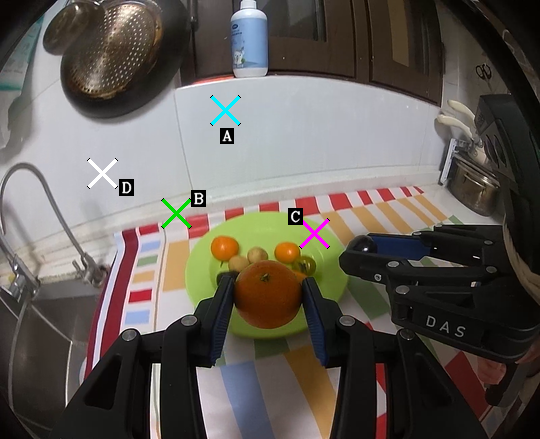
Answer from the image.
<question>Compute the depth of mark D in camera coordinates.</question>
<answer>26.8 cm</answer>
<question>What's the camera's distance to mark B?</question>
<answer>34.6 cm</answer>
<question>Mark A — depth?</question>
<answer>28.0 cm</answer>
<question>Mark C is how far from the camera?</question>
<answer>31.4 cm</answer>
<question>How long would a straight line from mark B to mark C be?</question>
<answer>23.8 cm</answer>
